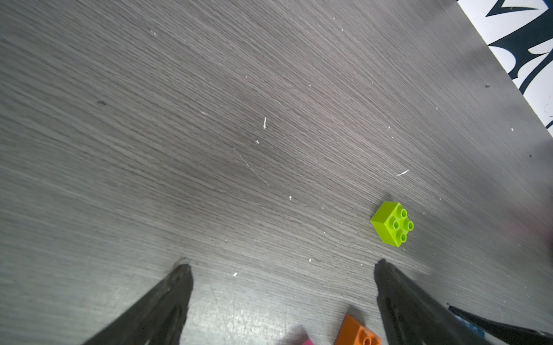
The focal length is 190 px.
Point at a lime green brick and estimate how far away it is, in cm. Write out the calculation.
Pixel: (392, 224)
Edges: (379, 236), (406, 210)
Span in pixels = √((406 - 379)² + (236 - 210)²) = 37 px
Real span ≈ 3.8 cm
Distance from the camera = focal length · real span / span in pixels = 190 · 3.8 / 37 = 19.5 cm
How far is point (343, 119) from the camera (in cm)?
20.8
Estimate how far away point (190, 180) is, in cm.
14.3
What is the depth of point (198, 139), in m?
0.147
